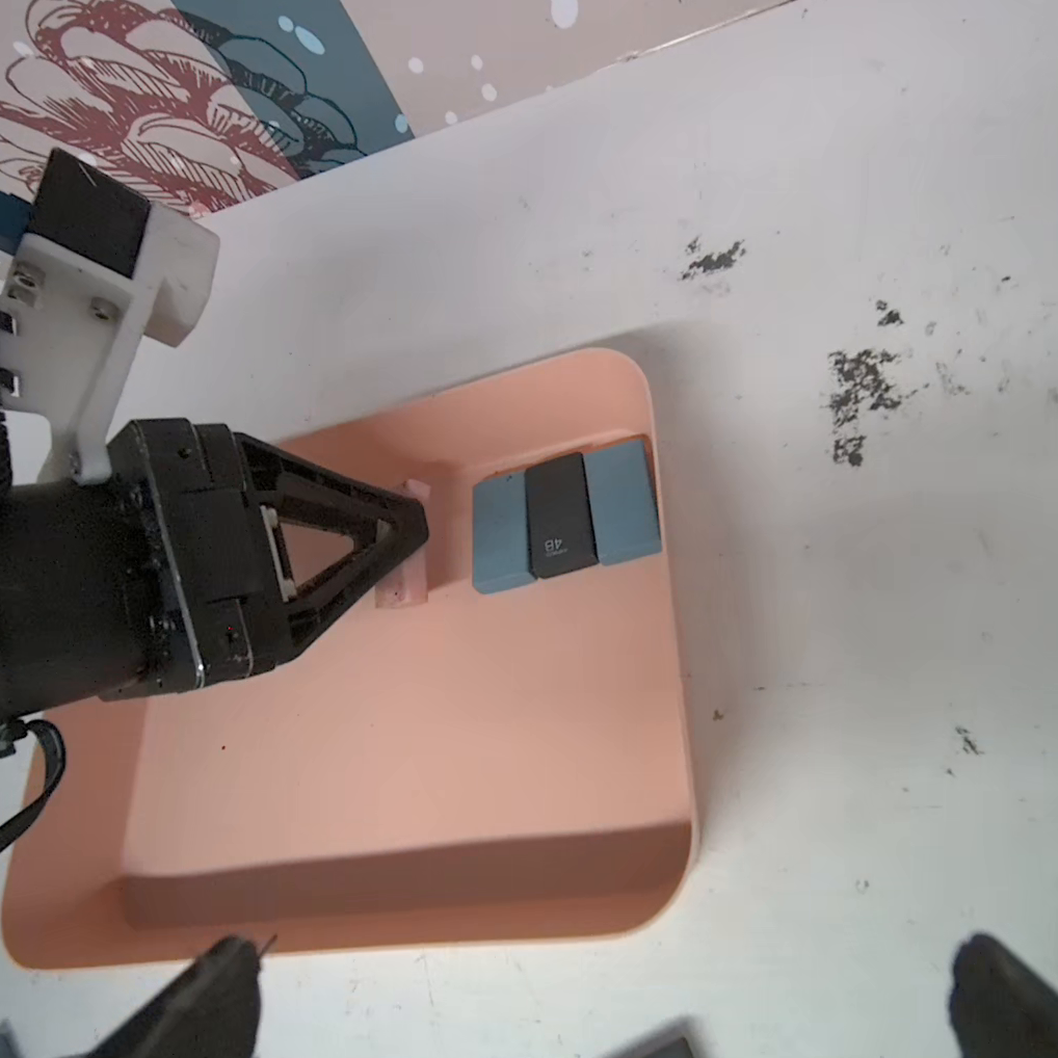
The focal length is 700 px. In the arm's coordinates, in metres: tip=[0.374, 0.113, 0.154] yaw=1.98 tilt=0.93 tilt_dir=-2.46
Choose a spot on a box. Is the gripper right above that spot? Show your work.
Box: pixel (413, 779)
Where the gripper would land: (763, 941)
Error right in the image ≈ -0.128 m
Error up in the image ≈ 0.051 m
Image right, in the arm's axes = (cos(yaw), sin(yaw)) = (cos(1.98), sin(1.98)) = (-0.398, 0.917)
Image up, in the arm's axes = (-sin(yaw), cos(yaw)) = (-0.917, -0.398)
Move = error right * image right + error up * image up = -0.128 * (-0.398, 0.917) + 0.051 * (-0.917, -0.398) = (0.004, -0.138) m
Goal = tip + move = (0.374, 0.113) + (0.004, -0.138) = (0.378, -0.025) m
Length of the move = sqrt(0.004^2 + (-0.138)^2) = 0.138 m
Lined up (within 0.02 m)? 0.138 >= 0.02, so no
